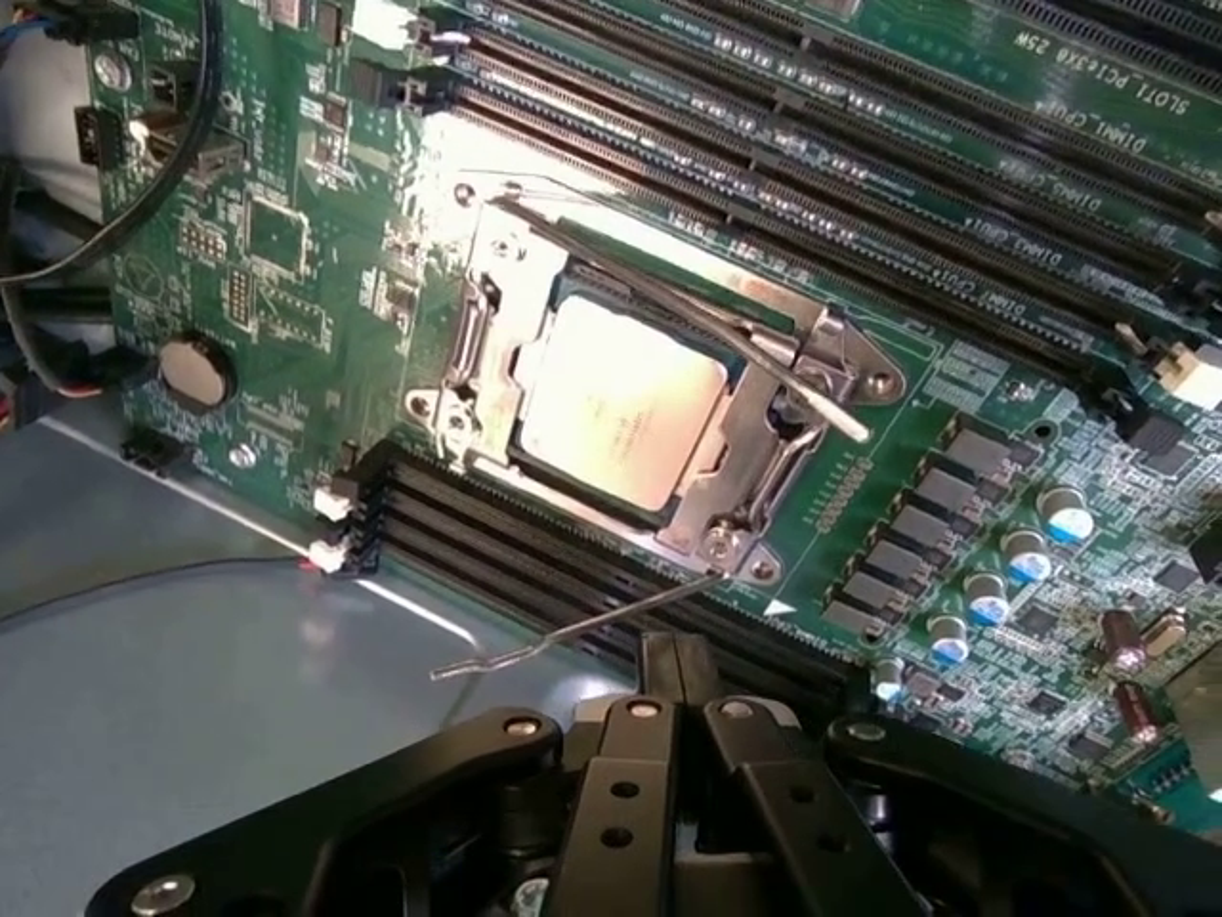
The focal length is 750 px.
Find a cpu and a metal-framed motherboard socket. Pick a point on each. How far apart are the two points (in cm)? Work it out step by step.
Cpu: pixel (615, 400), depth ≈ 16.1 cm
Metal-framed motherboard socket: pixel (480, 325), depth ≈ 16.5 cm
Gap in the image plane ≈ 3.4 cm
Depth gap = 16.5 - 16.1 = 0.4 cm
Distance = sqrt(gap in the image plane^2 + depth gap^2) = sqrt(3.4^2 + 0.4^2) = 3.4 cm
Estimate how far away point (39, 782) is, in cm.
15.6
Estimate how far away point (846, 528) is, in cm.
16.9
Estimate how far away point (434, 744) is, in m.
0.101
